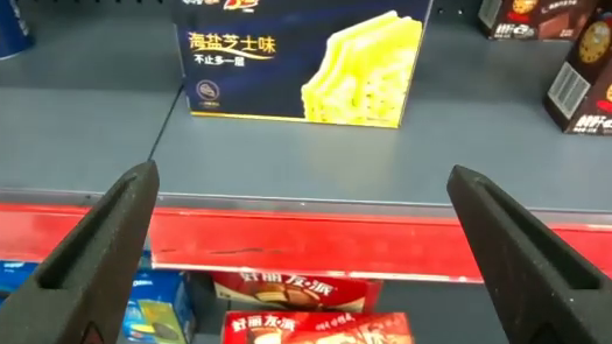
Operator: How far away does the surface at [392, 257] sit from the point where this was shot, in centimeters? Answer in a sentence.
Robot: The distance between the camera and the surface at [392, 257] comes out to 22.7 cm.
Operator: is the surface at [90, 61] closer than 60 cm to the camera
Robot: yes
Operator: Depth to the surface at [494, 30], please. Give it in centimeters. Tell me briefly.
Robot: The surface at [494, 30] is at a depth of 40.6 cm.
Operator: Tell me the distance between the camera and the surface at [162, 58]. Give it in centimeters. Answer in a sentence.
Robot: Measured from the camera, the surface at [162, 58] is 33.5 cm away.
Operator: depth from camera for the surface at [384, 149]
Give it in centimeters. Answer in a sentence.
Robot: Along the camera's viewing axis, the surface at [384, 149] is 26.3 cm out.
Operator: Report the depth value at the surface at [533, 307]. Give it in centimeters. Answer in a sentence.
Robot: The surface at [533, 307] lies at roughly 8.6 cm from the camera.
